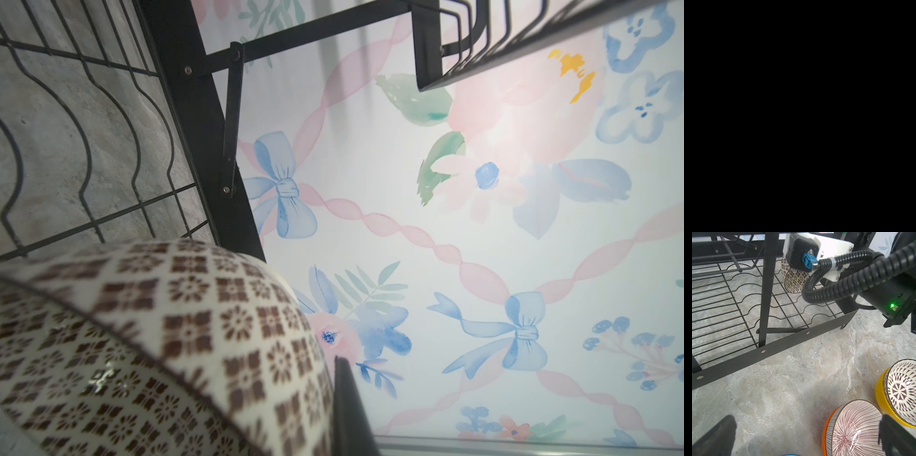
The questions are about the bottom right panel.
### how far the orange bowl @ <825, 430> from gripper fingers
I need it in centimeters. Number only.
15.8

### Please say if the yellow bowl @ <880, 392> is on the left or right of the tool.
right

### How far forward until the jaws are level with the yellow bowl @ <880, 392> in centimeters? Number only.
15.3

